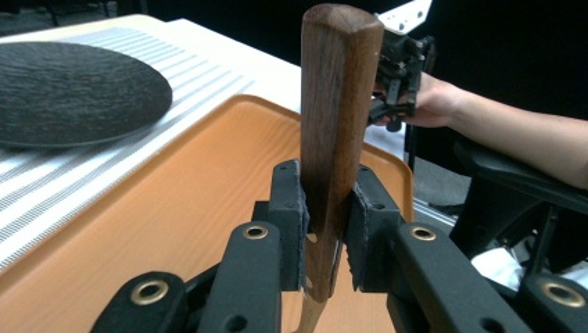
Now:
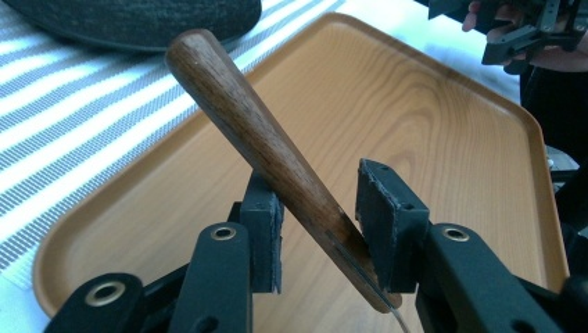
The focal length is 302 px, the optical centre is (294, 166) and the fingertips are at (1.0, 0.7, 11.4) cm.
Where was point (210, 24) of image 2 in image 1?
[125, 116]
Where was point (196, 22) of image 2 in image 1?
[113, 116]
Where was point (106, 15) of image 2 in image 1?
[29, 118]
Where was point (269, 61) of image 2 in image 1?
[179, 141]
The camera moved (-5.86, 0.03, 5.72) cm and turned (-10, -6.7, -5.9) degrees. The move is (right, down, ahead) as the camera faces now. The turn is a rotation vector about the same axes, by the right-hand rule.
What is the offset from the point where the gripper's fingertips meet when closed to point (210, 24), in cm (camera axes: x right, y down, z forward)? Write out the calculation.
Same point in image 1: (125, 116)
Lens distortion: small
Without the rotation = (125, 116) rotated by (10, 6.7, 5.9) degrees = (170, 49)
Parallax in x = 170 - 210 = -40 px
Pixels from centre = 170 - 294 = -124 px
Depth = (focal length × move right - pixels from centre × move ahead) / parallax = (302 × (-5.86) - (-124) × 5.72) / (-40) = (-1769.72 - (-709.28)) / (-40) = -1060.44 / (-40) = 26.5 cm
Right of the camera = (x - centre x) × depth / focal length = (210 - 294) × 26.5 / 302 = -7.4 cm
Down from the camera = (y - centre y) × depth / focal length = (24 - 166) × 26.5 / 302 = -12.5 cm
From the fingertips = (right, down, depth) - fingertips = (-7.4, -12.5, 26.5) - (1.0, 0.7, 11.4) = (-8.4, -13.2, 15.1) cm
Is that point where the fingertips would close? no
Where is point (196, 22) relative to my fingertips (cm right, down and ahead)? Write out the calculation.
Same point in image 1: (113, 116)
Lens distortion: small
Without the rotation = (113, 116) rotated by (10, 6.7, 5.9) degrees = (159, 48)
Parallax in x = 159 - 196 = -37 px
Pixels from centre = 159 - 294 = -135 px
Depth = (focal length × move right - pixels from centre × move ahead) / parallax = (302 × (-5.86) - (-135) × 5.72) / (-37) = (-1769.72 - (-772.2)) / (-37) = -997.52 / (-37) = 27.0 cm
Right of the camera = (x - centre x) × depth / focal length = (196 - 294) × 27.0 / 302 = -8.8 cm
Down from the camera = (y - centre y) × depth / focal length = (22 - 166) × 27.0 / 302 = -12.9 cm
From the fingertips = (right, down, depth) - fingertips = (-8.8, -12.9, 27.0) - (1.0, 0.7, 11.4) = (-9.8, -13.6, 15.6) cm
Is that point where the fingertips would close? no
